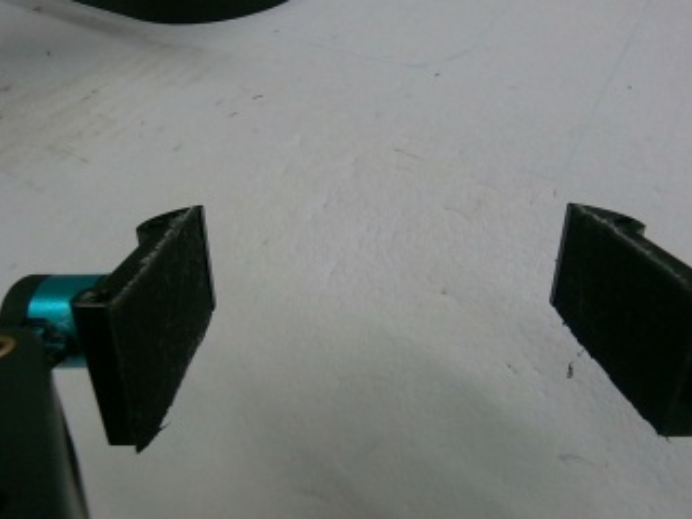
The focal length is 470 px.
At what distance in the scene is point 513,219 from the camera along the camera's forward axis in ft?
0.554

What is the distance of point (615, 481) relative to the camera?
11.1 centimetres

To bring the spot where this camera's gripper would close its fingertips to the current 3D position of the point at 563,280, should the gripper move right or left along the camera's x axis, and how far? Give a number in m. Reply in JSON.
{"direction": "right", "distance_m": 0.039}

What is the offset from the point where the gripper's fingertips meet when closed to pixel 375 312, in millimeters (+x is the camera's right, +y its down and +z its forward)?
(0, 10, 35)

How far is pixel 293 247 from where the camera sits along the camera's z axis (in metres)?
0.167

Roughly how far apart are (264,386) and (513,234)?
0.320 ft

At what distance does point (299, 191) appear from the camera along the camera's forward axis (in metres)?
0.187

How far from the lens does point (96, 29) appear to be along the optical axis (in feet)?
0.991

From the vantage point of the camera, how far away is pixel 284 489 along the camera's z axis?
0.378 feet

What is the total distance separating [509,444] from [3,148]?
248mm

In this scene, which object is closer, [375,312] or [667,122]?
[375,312]

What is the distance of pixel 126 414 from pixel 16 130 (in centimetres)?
22.2

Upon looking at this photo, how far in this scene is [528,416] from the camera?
4.82 inches

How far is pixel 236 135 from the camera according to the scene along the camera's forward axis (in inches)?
8.44

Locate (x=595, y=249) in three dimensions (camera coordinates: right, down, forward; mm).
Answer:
(49, -2, 92)

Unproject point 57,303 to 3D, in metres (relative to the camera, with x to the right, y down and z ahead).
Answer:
(-0.048, 0.007, 0.077)

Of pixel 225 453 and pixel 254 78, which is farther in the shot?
pixel 254 78

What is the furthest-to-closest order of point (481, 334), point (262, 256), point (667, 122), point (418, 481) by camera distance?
1. point (667, 122)
2. point (262, 256)
3. point (481, 334)
4. point (418, 481)

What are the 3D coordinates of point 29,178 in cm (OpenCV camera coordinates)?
(-13.8, -3.5, 20.4)

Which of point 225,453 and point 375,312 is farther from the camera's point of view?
point 375,312

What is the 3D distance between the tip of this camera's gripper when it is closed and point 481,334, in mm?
44

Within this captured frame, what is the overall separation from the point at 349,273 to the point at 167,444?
0.074 m

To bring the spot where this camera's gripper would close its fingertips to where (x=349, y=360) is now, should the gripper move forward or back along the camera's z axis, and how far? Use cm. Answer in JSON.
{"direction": "forward", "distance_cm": 2.5}

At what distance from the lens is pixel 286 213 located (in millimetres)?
179

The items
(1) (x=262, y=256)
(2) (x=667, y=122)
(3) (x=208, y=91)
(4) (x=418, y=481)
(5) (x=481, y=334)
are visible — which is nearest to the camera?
(4) (x=418, y=481)

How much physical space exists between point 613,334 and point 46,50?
339 mm

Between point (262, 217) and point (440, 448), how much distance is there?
0.339 ft
